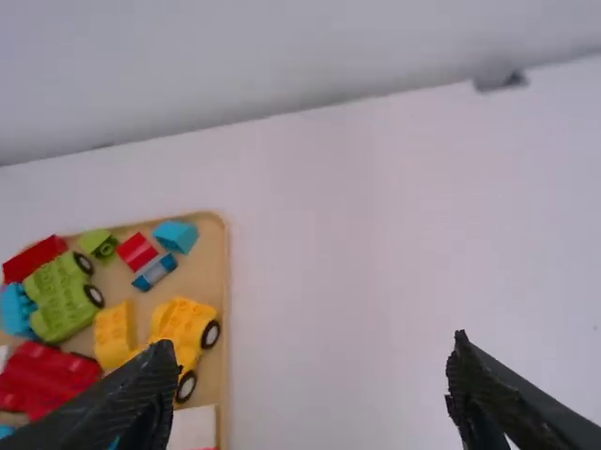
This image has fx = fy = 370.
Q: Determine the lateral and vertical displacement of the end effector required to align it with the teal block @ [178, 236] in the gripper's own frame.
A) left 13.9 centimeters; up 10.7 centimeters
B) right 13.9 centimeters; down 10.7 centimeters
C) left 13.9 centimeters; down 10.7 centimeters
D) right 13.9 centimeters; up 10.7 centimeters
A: C) left 13.9 centimeters; down 10.7 centimeters
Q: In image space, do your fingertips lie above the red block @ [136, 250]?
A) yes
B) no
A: B) no
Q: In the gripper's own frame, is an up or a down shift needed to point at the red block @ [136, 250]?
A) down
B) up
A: A) down
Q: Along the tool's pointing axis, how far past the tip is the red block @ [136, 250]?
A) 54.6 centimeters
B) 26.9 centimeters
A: B) 26.9 centimeters
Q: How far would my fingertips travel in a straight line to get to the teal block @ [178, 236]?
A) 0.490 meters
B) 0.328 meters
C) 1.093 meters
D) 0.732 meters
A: B) 0.328 meters
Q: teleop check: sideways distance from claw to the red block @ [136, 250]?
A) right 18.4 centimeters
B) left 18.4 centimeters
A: B) left 18.4 centimeters
